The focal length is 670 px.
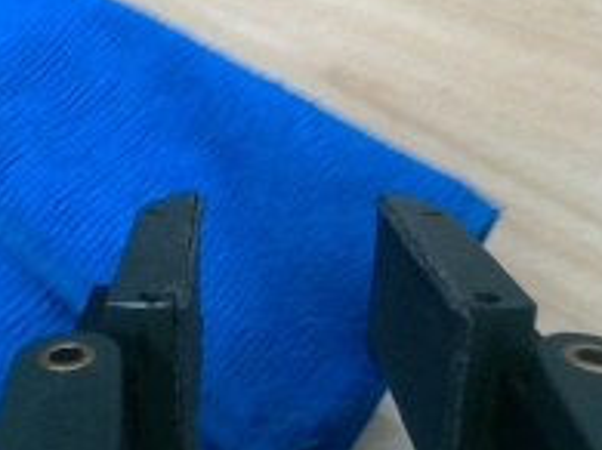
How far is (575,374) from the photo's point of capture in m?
0.068

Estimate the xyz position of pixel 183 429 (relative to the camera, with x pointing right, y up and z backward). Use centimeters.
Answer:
(-1.4, -2.4, -7.7)

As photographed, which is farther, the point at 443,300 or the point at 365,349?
the point at 365,349

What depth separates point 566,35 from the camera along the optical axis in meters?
0.182

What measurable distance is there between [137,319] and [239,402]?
0.035 meters

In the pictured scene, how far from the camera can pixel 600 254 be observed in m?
0.147

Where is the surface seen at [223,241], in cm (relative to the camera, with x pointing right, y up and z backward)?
(-1.5, -0.3, -12.5)

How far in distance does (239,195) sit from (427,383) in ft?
0.203

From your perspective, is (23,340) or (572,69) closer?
(23,340)

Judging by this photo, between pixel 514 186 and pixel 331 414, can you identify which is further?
pixel 514 186

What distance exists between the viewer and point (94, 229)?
0.125 m

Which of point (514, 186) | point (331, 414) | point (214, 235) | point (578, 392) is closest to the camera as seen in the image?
point (578, 392)

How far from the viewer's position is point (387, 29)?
0.587ft

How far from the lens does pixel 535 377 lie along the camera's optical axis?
2.76 inches

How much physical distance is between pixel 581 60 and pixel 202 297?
0.397ft

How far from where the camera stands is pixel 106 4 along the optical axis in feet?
0.545

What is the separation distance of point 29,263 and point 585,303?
0.355 ft

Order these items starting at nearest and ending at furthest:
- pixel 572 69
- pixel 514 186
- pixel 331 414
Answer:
pixel 331 414 → pixel 514 186 → pixel 572 69

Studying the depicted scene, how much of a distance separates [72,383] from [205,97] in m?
0.099

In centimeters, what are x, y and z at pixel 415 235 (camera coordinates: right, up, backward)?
(1.5, -0.1, -9.2)

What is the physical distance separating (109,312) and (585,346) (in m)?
0.050

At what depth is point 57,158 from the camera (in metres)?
0.140

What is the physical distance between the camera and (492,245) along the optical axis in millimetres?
145
